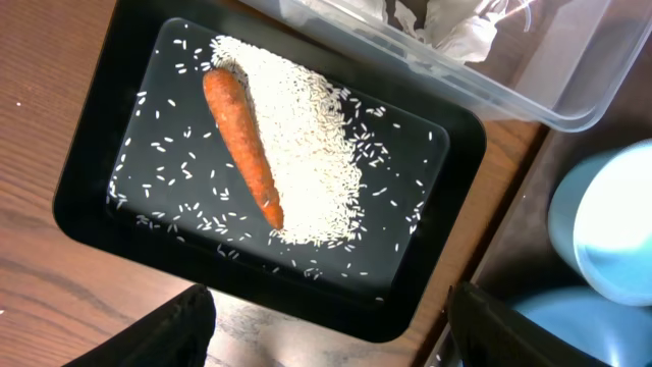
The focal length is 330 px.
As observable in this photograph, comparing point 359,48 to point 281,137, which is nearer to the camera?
point 359,48

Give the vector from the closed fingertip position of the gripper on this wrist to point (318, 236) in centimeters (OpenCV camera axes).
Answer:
(-0.8, 1.0, 18.4)

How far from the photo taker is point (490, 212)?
290 mm

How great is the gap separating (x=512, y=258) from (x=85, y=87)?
0.385 meters

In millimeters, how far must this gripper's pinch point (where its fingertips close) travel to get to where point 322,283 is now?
197

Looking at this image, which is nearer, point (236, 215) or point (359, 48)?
point (359, 48)

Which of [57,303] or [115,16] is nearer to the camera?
[115,16]

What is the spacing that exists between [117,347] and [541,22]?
342mm

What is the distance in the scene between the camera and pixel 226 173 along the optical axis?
26.9cm

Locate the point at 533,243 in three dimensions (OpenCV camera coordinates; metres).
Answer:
(0.182, 0.052, 0.292)

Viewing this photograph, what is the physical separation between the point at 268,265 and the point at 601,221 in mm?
294

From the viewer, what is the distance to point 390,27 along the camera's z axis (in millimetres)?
175

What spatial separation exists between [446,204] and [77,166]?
0.901ft

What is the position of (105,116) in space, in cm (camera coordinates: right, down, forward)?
(-16.2, -4.9, 23.8)

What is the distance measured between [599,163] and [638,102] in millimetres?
74

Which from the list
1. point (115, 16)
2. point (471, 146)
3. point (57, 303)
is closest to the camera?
point (115, 16)

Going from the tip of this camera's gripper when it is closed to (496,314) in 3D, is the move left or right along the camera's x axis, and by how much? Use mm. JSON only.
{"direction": "right", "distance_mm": 36}

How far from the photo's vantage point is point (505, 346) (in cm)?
6.2

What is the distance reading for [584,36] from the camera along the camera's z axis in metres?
0.217

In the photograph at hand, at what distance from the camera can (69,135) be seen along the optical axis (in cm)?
26.2

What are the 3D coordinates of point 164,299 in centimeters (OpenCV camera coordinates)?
(-14.1, 9.8, 28.2)

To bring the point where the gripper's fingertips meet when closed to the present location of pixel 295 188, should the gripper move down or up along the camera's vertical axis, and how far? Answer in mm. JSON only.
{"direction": "up", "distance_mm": 31}

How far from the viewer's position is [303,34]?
0.243 metres

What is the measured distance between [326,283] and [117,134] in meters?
0.207

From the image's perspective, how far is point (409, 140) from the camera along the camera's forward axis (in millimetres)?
276

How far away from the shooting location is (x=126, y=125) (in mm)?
260

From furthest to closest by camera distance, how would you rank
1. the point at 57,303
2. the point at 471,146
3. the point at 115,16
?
the point at 57,303, the point at 471,146, the point at 115,16
